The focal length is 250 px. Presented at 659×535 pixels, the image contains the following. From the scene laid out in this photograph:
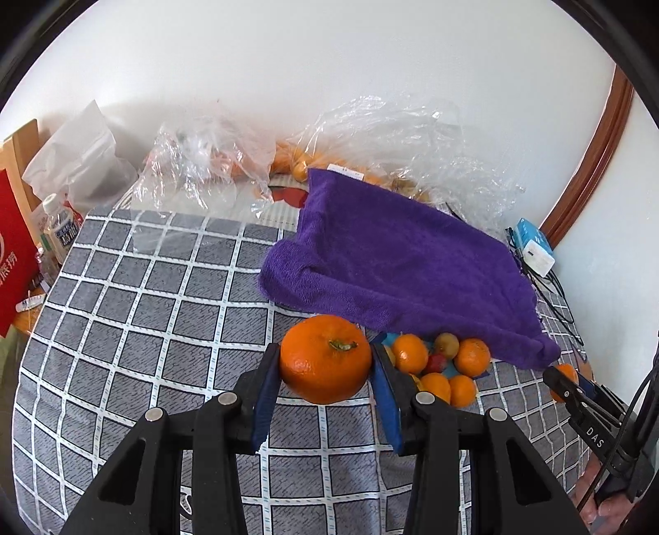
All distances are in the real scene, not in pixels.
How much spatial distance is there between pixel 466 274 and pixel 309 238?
0.774 feet

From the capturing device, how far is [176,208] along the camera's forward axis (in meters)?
0.241

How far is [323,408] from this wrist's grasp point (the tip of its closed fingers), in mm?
72

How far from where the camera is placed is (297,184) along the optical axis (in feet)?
1.209

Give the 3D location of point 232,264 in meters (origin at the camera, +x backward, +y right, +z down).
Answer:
(-0.233, -0.090, -0.020)

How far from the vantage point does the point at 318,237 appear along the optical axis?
0.240 m

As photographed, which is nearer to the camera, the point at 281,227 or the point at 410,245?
the point at 281,227

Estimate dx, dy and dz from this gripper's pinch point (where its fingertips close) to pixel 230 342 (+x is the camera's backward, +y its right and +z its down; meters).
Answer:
(-0.056, -0.074, 0.010)

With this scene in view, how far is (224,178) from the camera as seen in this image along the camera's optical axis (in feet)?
0.869

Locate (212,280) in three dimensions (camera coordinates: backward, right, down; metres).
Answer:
(-0.217, -0.104, -0.005)

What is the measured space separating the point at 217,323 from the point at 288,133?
0.361 meters

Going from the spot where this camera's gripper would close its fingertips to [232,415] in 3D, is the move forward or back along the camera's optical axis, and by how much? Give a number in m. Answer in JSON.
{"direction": "back", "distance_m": 0.063}

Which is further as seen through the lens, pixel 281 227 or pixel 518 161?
pixel 518 161

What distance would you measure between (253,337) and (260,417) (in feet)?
0.404

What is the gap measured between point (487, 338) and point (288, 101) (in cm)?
45.6

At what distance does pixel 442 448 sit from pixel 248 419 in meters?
0.056

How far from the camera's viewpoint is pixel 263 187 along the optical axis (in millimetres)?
243

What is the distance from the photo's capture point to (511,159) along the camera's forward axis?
1.313ft

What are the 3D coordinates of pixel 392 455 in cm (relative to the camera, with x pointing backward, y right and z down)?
(-15.6, 5.1, 12.9)

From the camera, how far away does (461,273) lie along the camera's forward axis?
0.320m

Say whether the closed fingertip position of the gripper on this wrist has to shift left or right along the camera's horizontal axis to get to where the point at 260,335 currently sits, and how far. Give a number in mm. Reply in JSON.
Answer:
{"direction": "left", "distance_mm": 51}

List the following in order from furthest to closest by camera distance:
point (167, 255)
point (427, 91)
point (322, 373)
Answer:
point (427, 91) → point (167, 255) → point (322, 373)

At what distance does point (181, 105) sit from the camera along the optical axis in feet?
1.059

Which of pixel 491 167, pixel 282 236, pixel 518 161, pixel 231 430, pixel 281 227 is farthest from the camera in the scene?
pixel 518 161

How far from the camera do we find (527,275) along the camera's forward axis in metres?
0.392

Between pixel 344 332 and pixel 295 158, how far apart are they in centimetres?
33.6

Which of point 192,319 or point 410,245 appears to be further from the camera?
point 410,245
